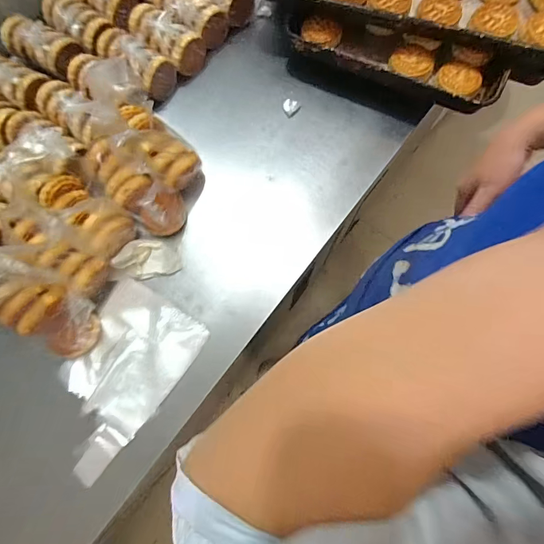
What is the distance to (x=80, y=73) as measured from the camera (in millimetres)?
648

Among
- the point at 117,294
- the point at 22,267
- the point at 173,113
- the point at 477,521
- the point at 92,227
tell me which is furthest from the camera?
the point at 173,113

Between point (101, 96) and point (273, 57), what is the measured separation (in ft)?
1.232

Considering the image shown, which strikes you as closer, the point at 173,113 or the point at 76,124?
the point at 76,124

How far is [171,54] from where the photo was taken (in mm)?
658

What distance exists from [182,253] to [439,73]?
55.7cm

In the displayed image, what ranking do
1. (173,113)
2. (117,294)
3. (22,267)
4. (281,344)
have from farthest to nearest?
1. (281,344)
2. (173,113)
3. (117,294)
4. (22,267)

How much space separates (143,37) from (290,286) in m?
0.545

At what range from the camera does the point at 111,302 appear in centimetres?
59.8

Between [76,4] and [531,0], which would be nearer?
[531,0]

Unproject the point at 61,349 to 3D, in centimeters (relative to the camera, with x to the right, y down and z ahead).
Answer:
(-32.3, 11.8, 55.2)

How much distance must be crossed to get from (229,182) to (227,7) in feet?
1.175

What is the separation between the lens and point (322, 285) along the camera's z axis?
4.662 feet

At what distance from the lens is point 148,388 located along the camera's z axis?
569mm

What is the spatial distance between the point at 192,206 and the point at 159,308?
7.68 inches

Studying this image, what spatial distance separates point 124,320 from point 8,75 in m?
0.501

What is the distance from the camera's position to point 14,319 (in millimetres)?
538

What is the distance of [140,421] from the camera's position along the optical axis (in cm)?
54.6

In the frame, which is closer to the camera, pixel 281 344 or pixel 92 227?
pixel 92 227

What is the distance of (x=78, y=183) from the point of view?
608mm

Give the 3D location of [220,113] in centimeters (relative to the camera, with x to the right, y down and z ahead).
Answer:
(-10.1, -31.7, 69.2)

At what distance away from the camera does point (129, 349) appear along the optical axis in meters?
0.587

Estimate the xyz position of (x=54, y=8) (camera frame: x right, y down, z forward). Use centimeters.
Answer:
(-44.4, -53.8, 68.4)
